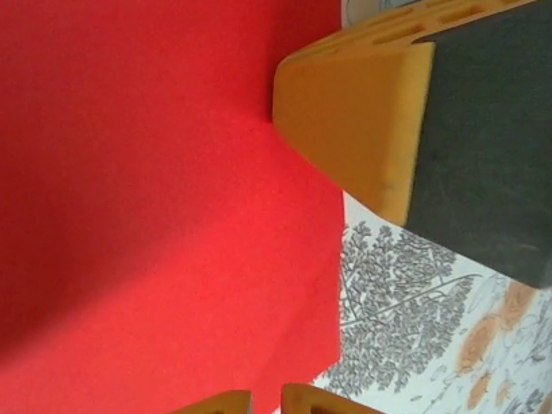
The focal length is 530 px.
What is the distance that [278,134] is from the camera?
128 mm

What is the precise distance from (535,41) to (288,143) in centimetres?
5.9

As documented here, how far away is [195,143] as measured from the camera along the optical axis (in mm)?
113

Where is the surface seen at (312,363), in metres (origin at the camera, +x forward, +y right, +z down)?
(0.166, 0.011, 0.049)

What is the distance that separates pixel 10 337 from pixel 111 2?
6.5 centimetres

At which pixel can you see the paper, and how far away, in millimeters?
(128, 161), 103 millimeters

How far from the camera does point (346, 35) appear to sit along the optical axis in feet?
0.39

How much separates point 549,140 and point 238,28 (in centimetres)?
6.4

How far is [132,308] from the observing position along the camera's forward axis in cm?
11.5

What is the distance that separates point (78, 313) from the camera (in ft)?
0.35

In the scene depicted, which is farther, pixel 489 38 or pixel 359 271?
pixel 359 271

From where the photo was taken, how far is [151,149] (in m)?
0.11

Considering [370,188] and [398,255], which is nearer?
[370,188]

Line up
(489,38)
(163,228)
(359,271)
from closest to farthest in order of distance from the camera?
(489,38) → (163,228) → (359,271)

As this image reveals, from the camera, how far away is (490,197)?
0.10m

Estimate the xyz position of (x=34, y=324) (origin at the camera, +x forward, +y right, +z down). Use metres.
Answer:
(0.100, -0.047, 0.023)

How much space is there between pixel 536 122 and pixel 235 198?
64 mm

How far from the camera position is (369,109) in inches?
3.91
